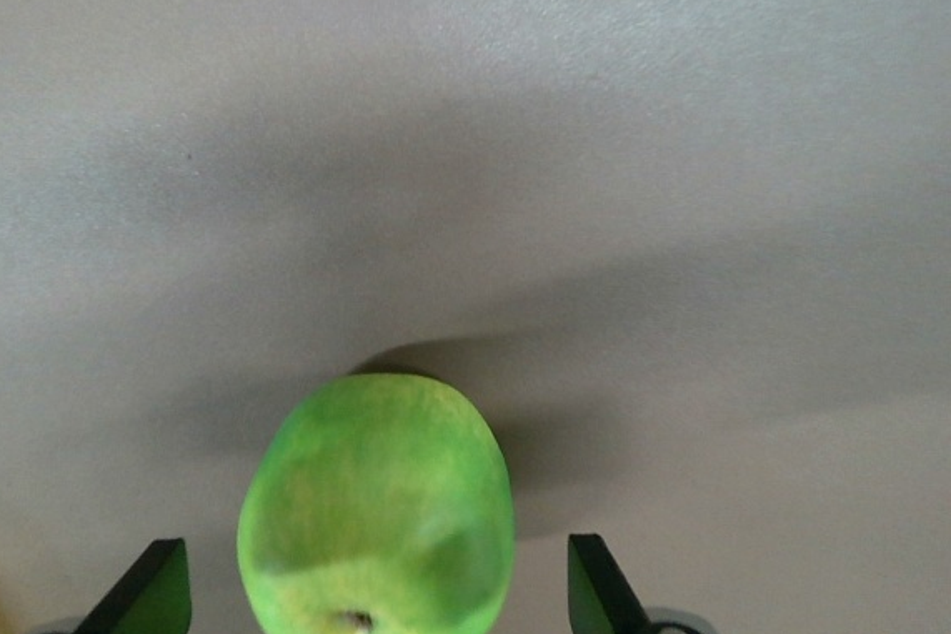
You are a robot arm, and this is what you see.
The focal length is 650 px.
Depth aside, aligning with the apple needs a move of 0.0 inches to the left and 0.4 inches up.
